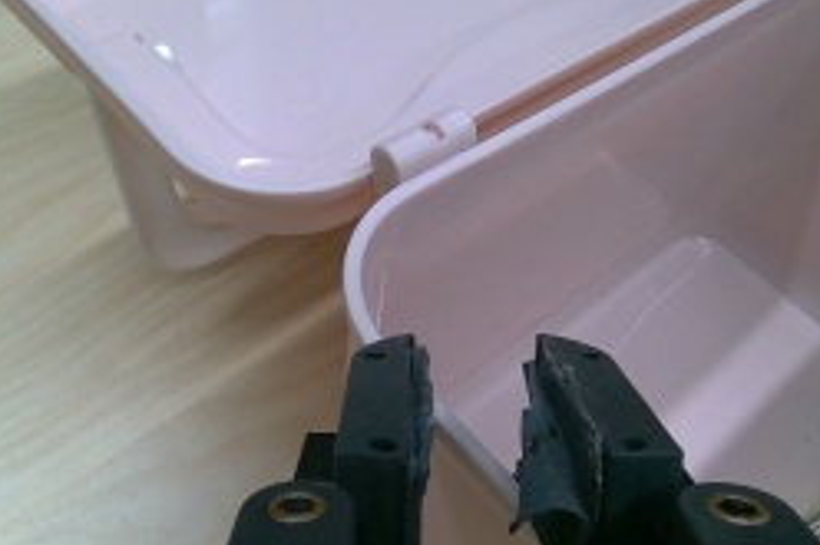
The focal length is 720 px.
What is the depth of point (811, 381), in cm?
27.8
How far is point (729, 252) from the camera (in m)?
0.305
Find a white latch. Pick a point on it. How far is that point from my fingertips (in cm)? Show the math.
Where the fingertips would meet: at (477, 411), depth ≈ 11.4 cm
White latch: at (434, 140), depth ≈ 13.1 cm
Ahead = object depth - fingertip depth = 13.1 - 11.4 = 1.7 cm
Right of the fingertips ≈ -0.6 cm
Down from the fingertips ≈ -4.8 cm
Straight-line distance = √(ahead² + right² + down²) = √(1.7² + (-0.6)² + (-4.8)²) = 5.1 cm
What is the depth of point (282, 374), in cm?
24.9
